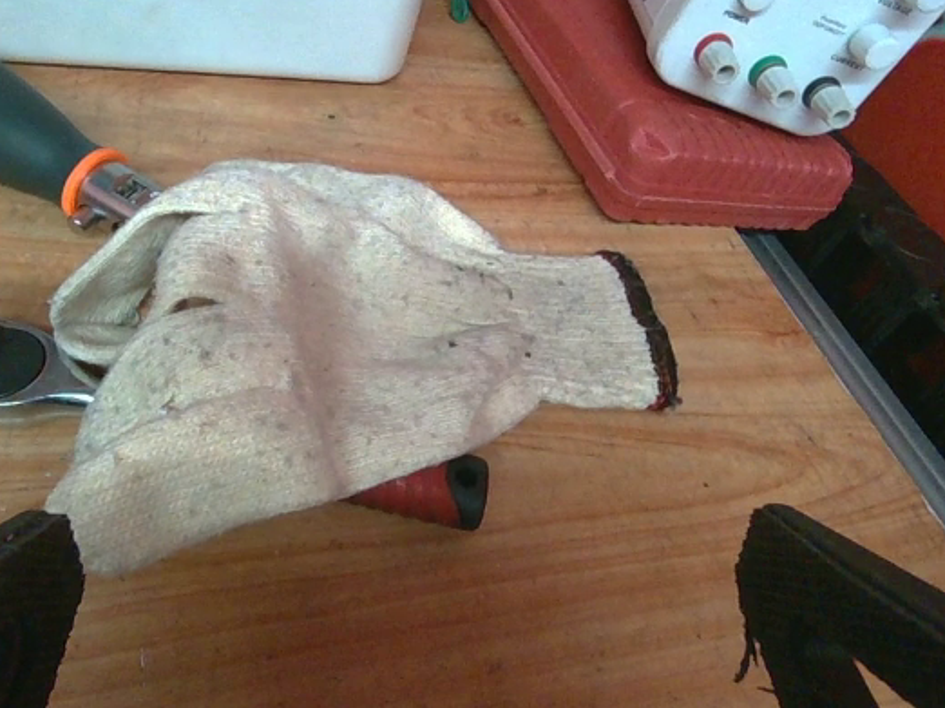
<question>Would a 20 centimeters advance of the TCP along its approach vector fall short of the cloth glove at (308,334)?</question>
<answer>No.</answer>
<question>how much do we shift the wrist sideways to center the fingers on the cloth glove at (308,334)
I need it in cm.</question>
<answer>2.6 to the left</answer>
